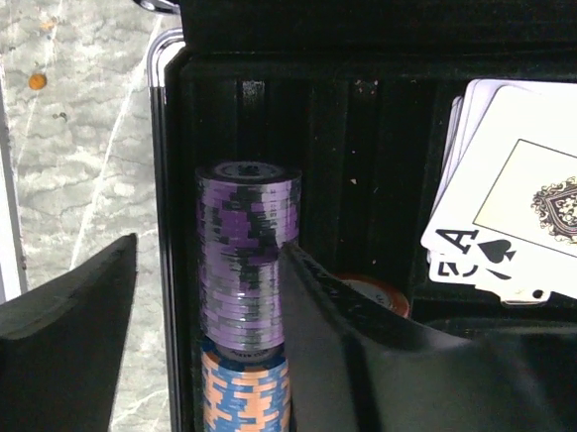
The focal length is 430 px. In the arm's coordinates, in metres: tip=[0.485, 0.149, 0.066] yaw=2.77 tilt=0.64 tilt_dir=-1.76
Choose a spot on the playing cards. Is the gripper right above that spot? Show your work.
Playing cards: pixel (559, 194)
Going straight down, the gripper lands at: (209, 241)
Offset right in the picture: about 0.121 m
Offset up in the picture: about 0.019 m
Picture right, in the arm's axes = (cos(yaw), sin(yaw)) = (cos(2.77), sin(2.77)) = (-0.932, 0.363)
Picture up, in the arm's axes = (-sin(yaw), cos(yaw)) = (-0.363, -0.932)
Move = offset right * picture right + offset up * picture up = 0.121 * (-0.932, 0.363) + 0.019 * (-0.363, -0.932) = (-0.120, 0.026) m
Goal = tip + move = (0.485, 0.149) + (-0.120, 0.026) = (0.365, 0.175) m
Length of the move = sqrt((-0.120)^2 + 0.026^2) = 0.123 m
Lined up (within 0.02 m)? 0.123 >= 0.02, so no
